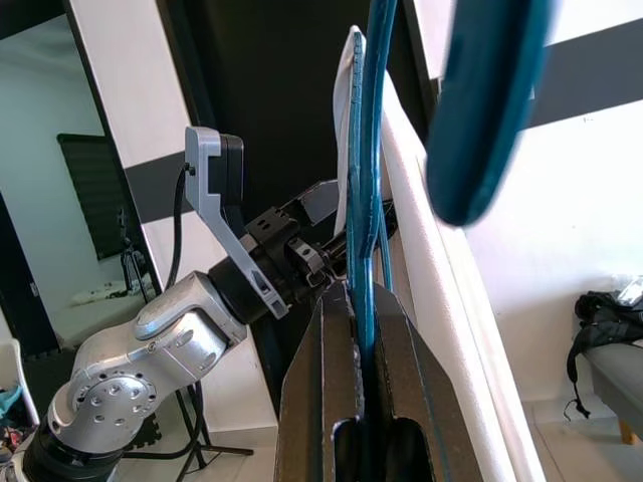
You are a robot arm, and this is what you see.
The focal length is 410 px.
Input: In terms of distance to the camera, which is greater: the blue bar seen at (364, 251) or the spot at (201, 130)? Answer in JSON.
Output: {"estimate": "spot at (201, 130)"}
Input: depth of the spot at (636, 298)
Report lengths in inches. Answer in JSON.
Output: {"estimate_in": 41.5}
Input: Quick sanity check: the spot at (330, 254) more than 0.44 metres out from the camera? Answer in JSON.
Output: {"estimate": false}
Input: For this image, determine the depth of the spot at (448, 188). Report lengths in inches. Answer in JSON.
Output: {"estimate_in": 3.7}
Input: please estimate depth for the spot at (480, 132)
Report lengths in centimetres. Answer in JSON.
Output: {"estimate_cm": 8.3}
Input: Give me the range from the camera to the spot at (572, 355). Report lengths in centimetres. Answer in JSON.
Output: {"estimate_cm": 106.8}
